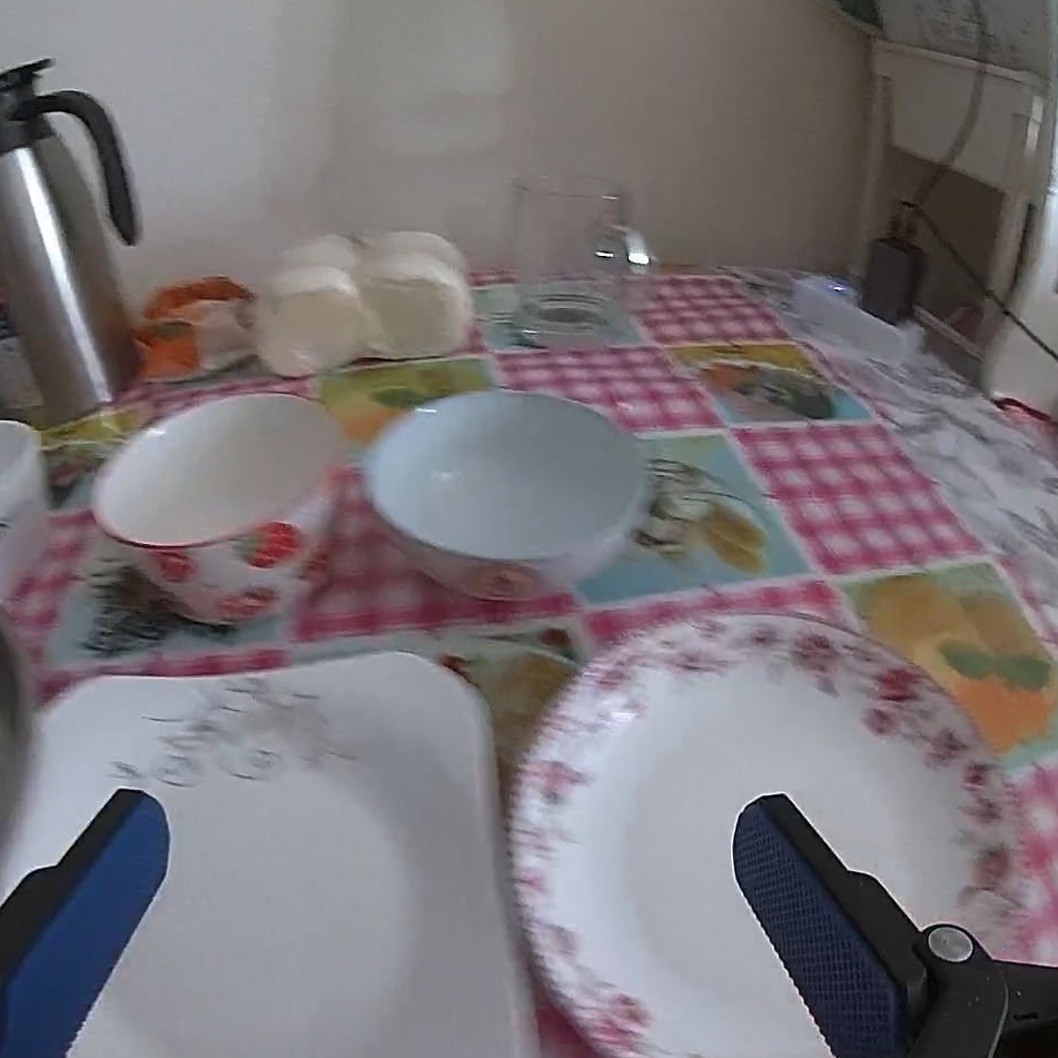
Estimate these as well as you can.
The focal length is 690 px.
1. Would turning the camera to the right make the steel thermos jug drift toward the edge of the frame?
Yes
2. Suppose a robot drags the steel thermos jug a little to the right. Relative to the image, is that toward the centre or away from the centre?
Toward the centre
